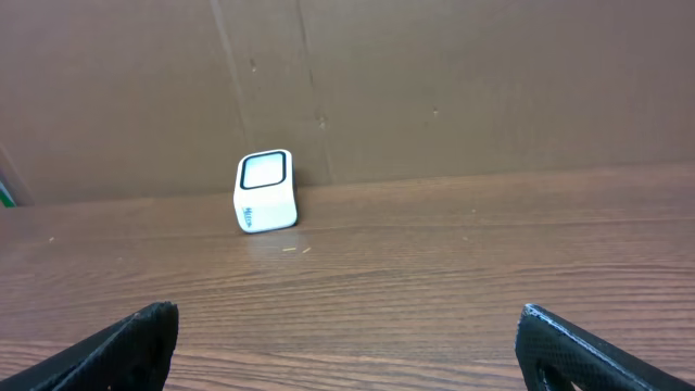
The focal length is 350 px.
**Question:** Say whether the spot at pixel [27, 326] is located less than 30 cm from the camera that shot this. Reply YES or NO.
**Answer:** NO

**Question:** Guess how far the spot at pixel [151, 227] is from the lens. Report lengths in cm. Round it.
**Answer:** The image puts the spot at pixel [151, 227] at a depth of 62 cm.

**Question:** What's the z-distance of the spot at pixel [348, 234] from the camera? Report lengths in cm. Round it.
**Answer:** In this image, the depth of the spot at pixel [348, 234] is roughly 50 cm.

**Question:** What's the z-distance of the spot at pixel [396, 227] from the camera? Report lengths in cm. Round it.
**Answer:** The range from the camera to the spot at pixel [396, 227] is 49 cm.

**Question:** Not the pixel distance, the real one: how far is the spot at pixel [396, 227] from the spot at pixel [27, 326]? Report lengths in cm. Round it.
**Answer:** The estimated distance from the spot at pixel [27, 326] to the spot at pixel [396, 227] is 47 cm.

**Question:** Report the depth value at the spot at pixel [460, 318]. Report lengths in cm. Round it.
**Answer:** Along the camera's viewing axis, the spot at pixel [460, 318] is 33 cm out.

**Question:** distance camera the spot at pixel [330, 92]
Report lengths in cm. Round it.
**Answer:** The distance between the camera and the spot at pixel [330, 92] comes out to 59 cm.

**Question:** Can you measure the spot at pixel [330, 92] to the spot at pixel [151, 227]? Report lengths in cm. Round it.
**Answer:** The spot at pixel [330, 92] and the spot at pixel [151, 227] sit about 39 cm from each other.

